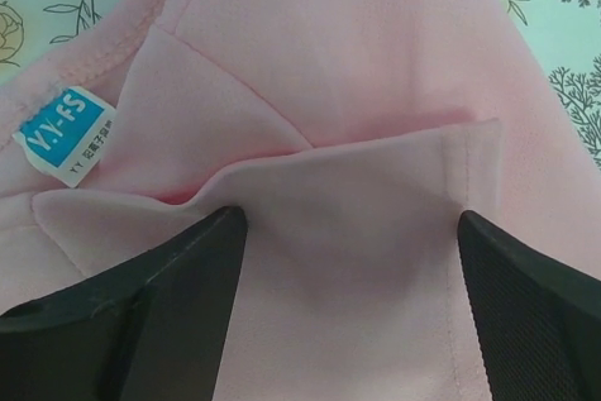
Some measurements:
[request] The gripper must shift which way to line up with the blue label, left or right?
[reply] left
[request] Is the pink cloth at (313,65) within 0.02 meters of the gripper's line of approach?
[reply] nope
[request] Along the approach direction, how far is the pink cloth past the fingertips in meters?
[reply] 0.03 meters
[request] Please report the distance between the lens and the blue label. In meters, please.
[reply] 0.13 meters
